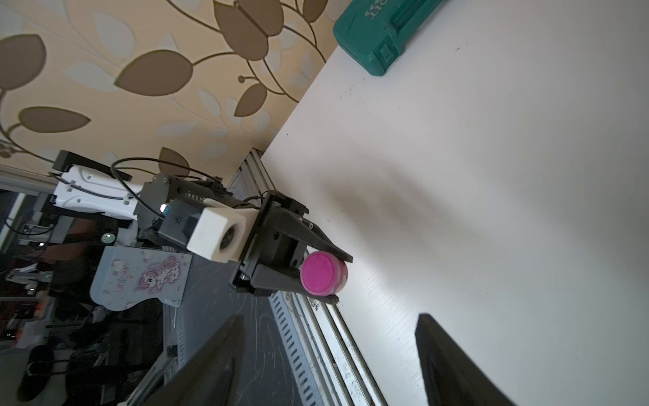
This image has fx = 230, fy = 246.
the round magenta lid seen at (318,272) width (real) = 3.2 centimetres
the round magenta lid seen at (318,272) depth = 18.7 centimetres
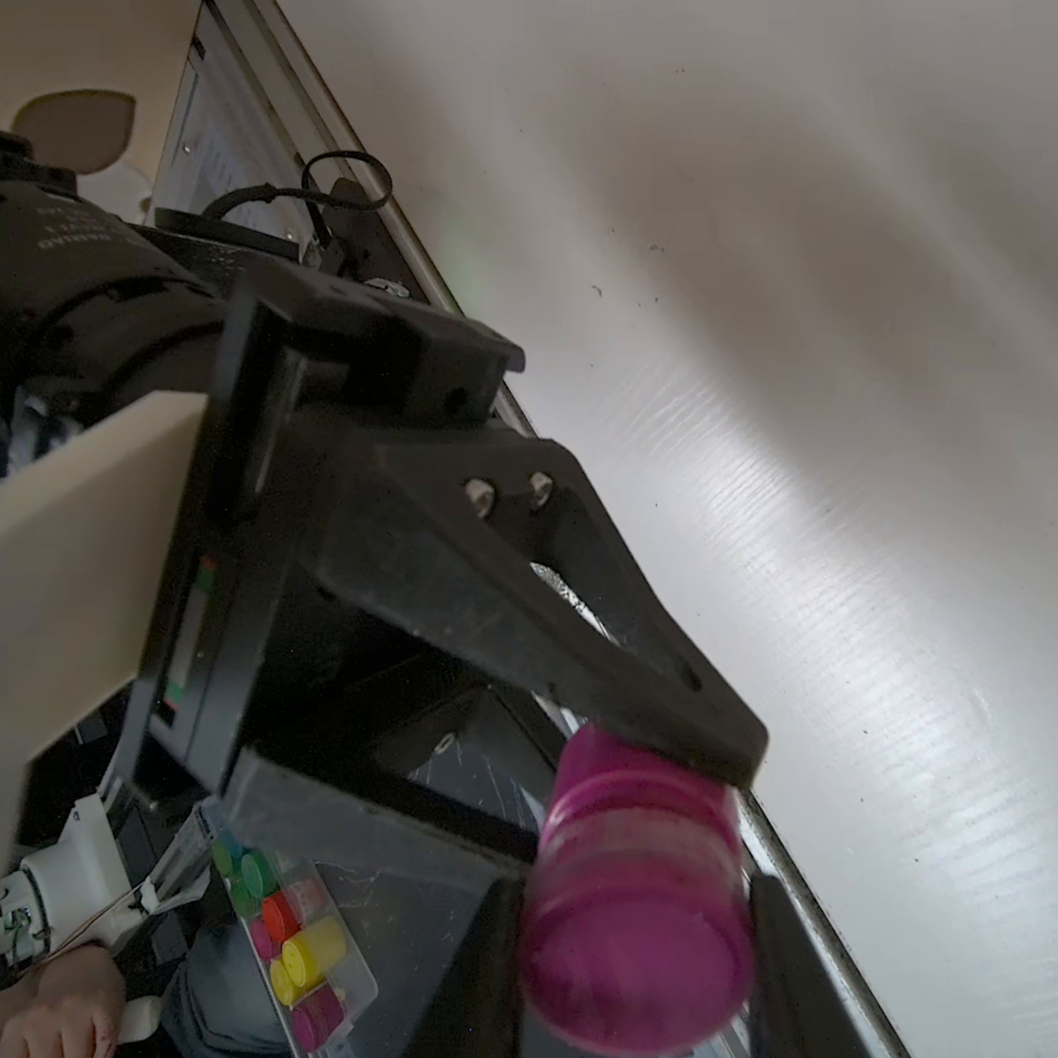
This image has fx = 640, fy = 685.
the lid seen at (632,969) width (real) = 3.0 centimetres
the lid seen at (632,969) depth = 8.3 centimetres
